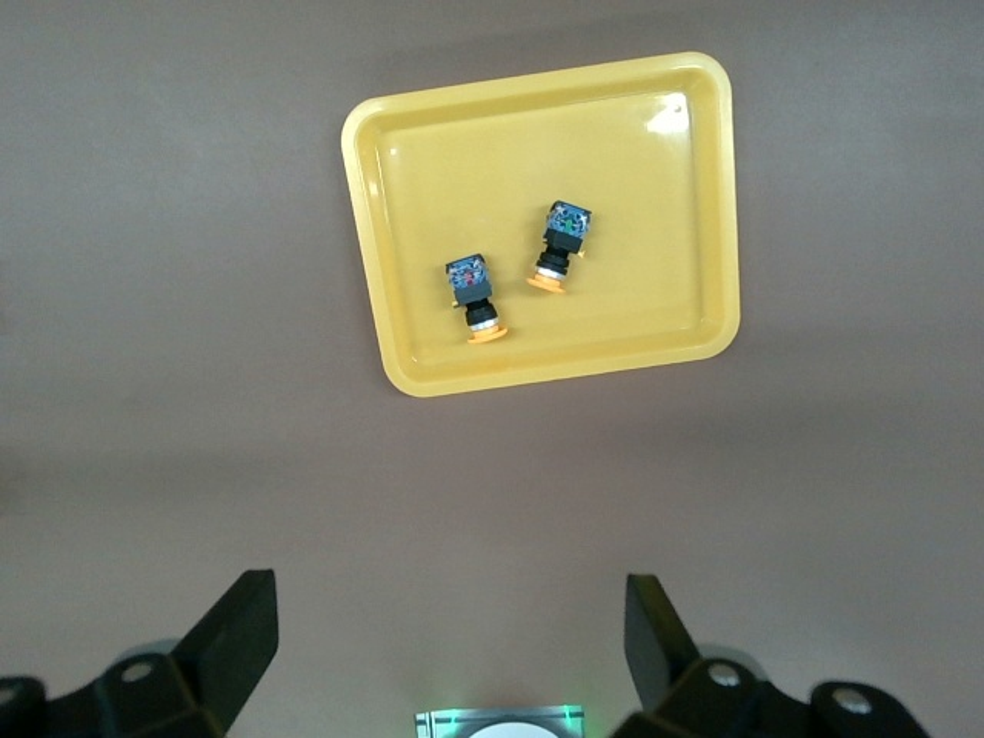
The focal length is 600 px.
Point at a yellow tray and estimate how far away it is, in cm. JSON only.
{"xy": [458, 169], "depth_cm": 53.5}
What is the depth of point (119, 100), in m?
0.517
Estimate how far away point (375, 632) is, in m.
0.652
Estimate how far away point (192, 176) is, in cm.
53.3
